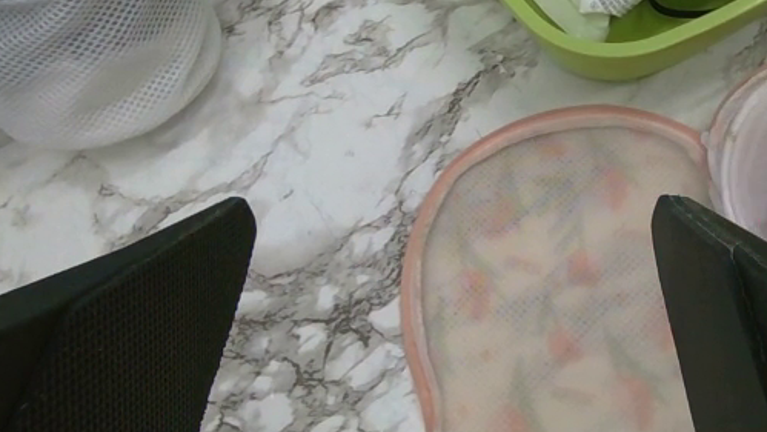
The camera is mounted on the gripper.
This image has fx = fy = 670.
Could the gripper sweep through the whole left half of the photo and hit the part of the peach laundry bag seen at x=549, y=366? no
With the gripper at the image centre, which of its sides is more likely to bump the green tub seen at x=626, y=54, left or right? right
